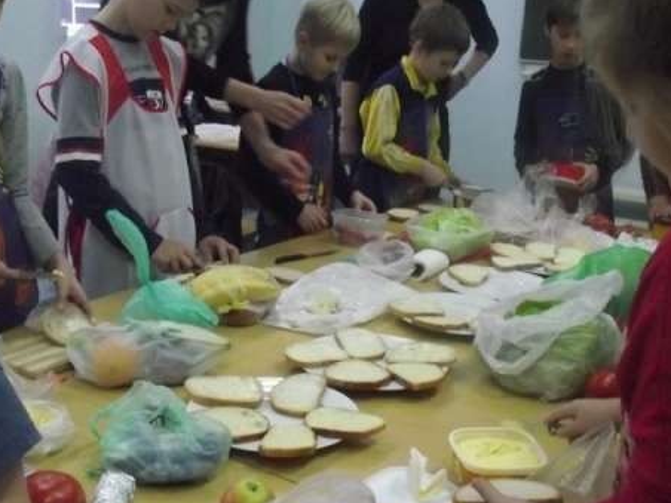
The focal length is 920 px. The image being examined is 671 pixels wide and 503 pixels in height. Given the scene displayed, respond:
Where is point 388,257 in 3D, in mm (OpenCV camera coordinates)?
(137, 17, 2409)

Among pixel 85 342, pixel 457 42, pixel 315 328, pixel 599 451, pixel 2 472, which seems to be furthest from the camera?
pixel 457 42

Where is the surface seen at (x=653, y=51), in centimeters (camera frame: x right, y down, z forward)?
(28, -17, 84)

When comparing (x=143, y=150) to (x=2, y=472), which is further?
(x=143, y=150)

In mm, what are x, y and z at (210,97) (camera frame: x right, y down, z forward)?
(-363, -443, 2683)

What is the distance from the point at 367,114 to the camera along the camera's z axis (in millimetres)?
3171

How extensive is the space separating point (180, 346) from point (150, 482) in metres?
0.41

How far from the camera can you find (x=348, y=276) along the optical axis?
224 centimetres

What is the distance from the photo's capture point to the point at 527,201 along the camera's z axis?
2873 mm

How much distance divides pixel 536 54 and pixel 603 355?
3.77m

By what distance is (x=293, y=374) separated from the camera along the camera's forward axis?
1.71 m

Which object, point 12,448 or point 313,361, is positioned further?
point 313,361

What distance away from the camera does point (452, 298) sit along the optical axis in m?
2.16

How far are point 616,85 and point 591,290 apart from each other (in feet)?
3.17

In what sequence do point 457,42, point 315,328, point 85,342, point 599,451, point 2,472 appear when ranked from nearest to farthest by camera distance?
point 2,472 < point 599,451 < point 85,342 < point 315,328 < point 457,42

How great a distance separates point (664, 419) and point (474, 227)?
1.88 metres

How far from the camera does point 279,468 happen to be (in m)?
1.38

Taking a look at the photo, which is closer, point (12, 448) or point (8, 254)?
point (12, 448)

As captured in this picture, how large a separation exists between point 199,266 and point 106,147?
352 mm

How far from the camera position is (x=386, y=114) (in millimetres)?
3116

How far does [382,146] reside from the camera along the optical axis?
3108 millimetres

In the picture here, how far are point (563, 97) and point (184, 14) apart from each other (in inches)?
66.1

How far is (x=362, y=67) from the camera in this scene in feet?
11.7
